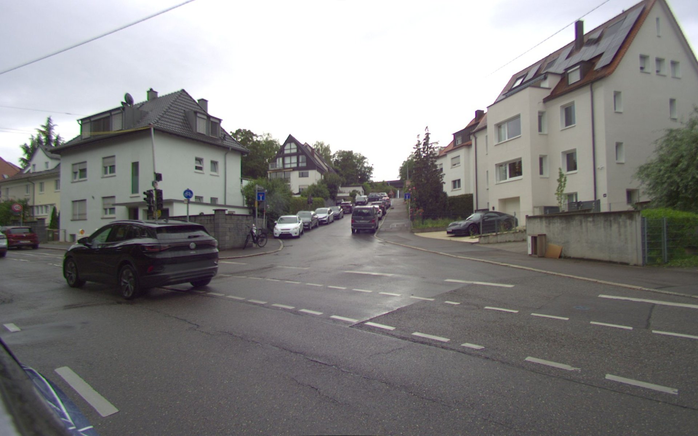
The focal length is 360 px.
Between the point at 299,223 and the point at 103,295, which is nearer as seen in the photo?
the point at 103,295

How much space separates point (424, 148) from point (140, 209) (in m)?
22.9

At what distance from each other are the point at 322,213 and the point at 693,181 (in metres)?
29.9

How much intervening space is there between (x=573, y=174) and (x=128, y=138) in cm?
3025

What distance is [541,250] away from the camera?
1314 centimetres

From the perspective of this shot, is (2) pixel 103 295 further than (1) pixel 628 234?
No

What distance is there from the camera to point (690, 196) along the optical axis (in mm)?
12008

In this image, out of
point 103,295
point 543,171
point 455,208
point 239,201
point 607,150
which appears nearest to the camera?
point 103,295

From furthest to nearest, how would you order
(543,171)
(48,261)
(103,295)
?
(543,171) > (48,261) > (103,295)

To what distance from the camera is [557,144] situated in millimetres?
24491

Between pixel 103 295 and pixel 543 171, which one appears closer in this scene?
pixel 103 295

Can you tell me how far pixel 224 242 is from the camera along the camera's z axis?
7.35m

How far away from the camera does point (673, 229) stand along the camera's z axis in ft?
34.1

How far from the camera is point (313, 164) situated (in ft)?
225

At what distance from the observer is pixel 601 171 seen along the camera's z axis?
2155cm

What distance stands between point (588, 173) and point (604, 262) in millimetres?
13969

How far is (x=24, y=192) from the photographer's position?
151 feet

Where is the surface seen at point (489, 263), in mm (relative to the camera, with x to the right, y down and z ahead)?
(4473, 1405, 11136)

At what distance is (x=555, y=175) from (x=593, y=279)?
63.2ft

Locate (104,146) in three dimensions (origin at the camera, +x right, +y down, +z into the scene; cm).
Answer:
(-1788, -514, 2716)

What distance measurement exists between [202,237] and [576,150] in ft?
81.1

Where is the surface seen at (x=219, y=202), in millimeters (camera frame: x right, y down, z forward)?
(-9957, -1126, 29144)

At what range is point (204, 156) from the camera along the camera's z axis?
2796 cm
